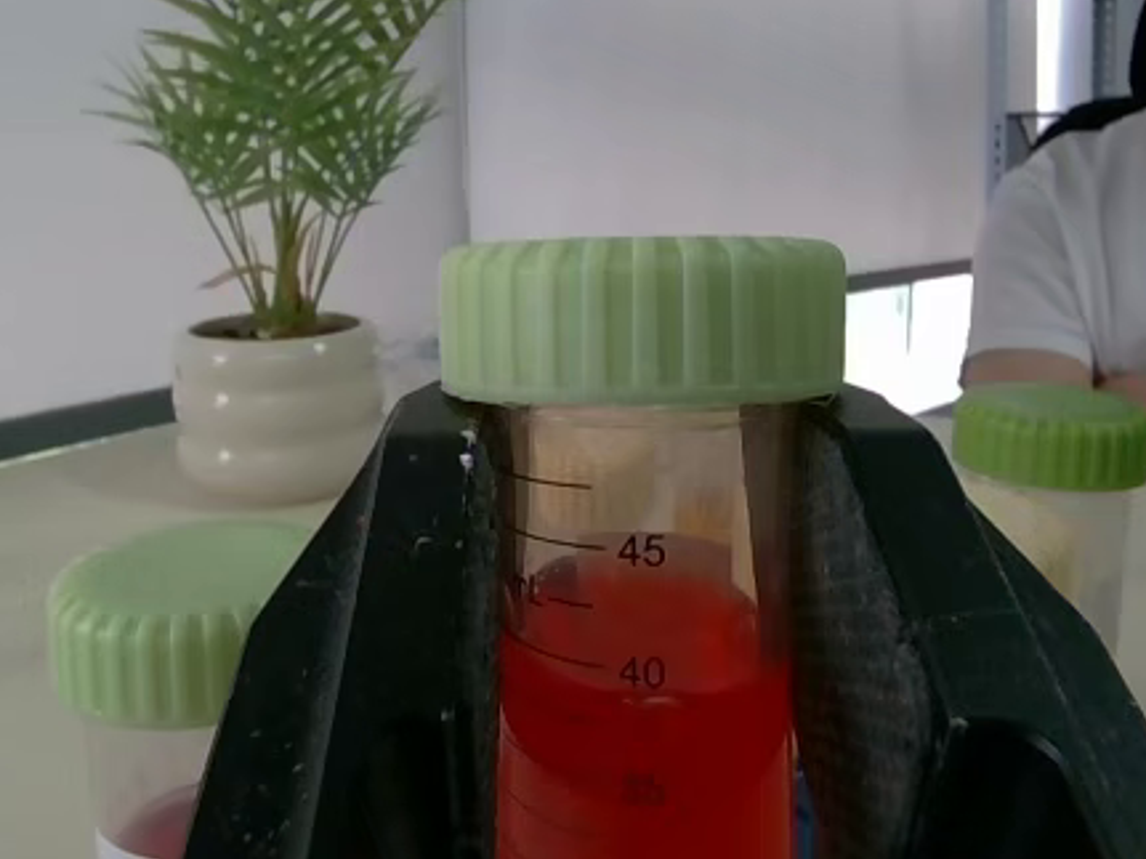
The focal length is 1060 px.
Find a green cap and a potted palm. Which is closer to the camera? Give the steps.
Green cap: at (583, 317), depth: about 7.5 cm
Potted palm: at (275, 89), depth: about 45.7 cm
Compare the depths: 7.5 < 45.7
Closer to the camera: green cap
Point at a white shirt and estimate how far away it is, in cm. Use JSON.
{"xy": [1139, 251], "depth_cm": 83.0}
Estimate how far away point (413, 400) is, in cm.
8.6
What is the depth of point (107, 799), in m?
0.129
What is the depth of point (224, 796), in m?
0.057
